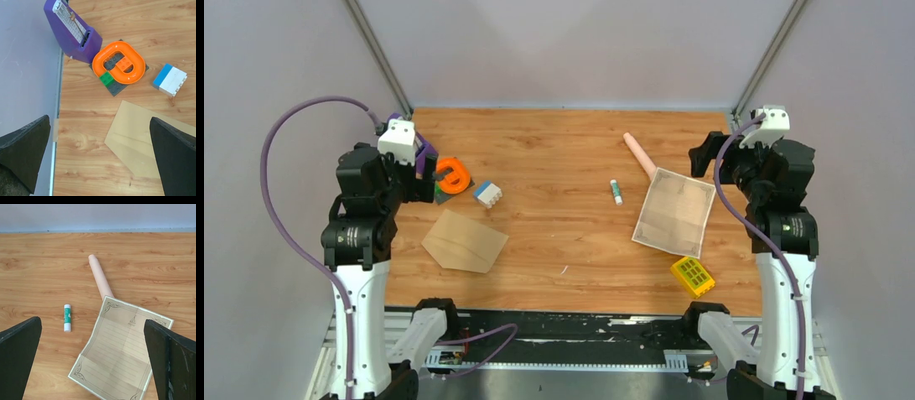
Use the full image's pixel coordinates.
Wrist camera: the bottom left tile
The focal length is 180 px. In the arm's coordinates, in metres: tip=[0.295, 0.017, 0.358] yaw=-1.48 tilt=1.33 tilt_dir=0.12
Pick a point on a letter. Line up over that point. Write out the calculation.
Letter: at (119, 347)
Where the gripper would land: (113, 364)
Gap right in the image ≈ 0.019 m
Gap up in the image ≈ 0.044 m
Image right, in the arm's axes = (cos(yaw), sin(yaw)) = (cos(-1.48), sin(-1.48)) = (0.091, -0.996)
Image up, in the arm's axes = (-sin(yaw), cos(yaw)) = (0.996, 0.091)
Move = gap right × image right + gap up × image up = 0.019 × (0.091, -0.996) + 0.044 × (0.996, 0.091) = (0.046, -0.015) m
New position = tip + move = (0.295, 0.017) + (0.046, -0.015) = (0.341, 0.002) m
Length of the move = √(0.046² + (-0.015)²) = 0.048 m
Lined up to begin with (within 0.02 m)? 0.048 ≥ 0.02, so no
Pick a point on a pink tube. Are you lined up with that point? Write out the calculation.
Pink tube: at (100, 277)
Where the gripper would land: (113, 364)
Gap right in the image ≈ -0.030 m
Gap up in the image ≈ 0.251 m
Image right, in the arm's axes = (cos(yaw), sin(yaw)) = (cos(-1.48), sin(-1.48)) = (0.091, -0.996)
Image up, in the arm's axes = (-sin(yaw), cos(yaw)) = (0.996, 0.091)
Move = gap right × image right + gap up × image up = -0.030 × (0.091, -0.996) + 0.251 × (0.996, 0.091) = (0.247, 0.053) m
New position = tip + move = (0.295, 0.017) + (0.247, 0.053) = (0.542, 0.070) m
Length of the move = √(0.247² + 0.053²) = 0.253 m
Lined up (within 0.02 m)? 0.253 ≥ 0.02, so no
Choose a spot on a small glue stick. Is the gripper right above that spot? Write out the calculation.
Small glue stick: at (67, 318)
Where the gripper would land: (113, 364)
Gap right in the image ≈ -0.128 m
Gap up in the image ≈ 0.128 m
Image right, in the arm's axes = (cos(yaw), sin(yaw)) = (cos(-1.48), sin(-1.48)) = (0.091, -0.996)
Image up, in the arm's axes = (-sin(yaw), cos(yaw)) = (0.996, 0.091)
Move = gap right × image right + gap up × image up = -0.128 × (0.091, -0.996) + 0.128 × (0.996, 0.091) = (0.116, 0.139) m
New position = tip + move = (0.295, 0.017) + (0.116, 0.139) = (0.411, 0.156) m
Length of the move = √(0.116² + 0.139²) = 0.181 m
Lined up (within 0.02 m)? 0.181 ≥ 0.02, so no
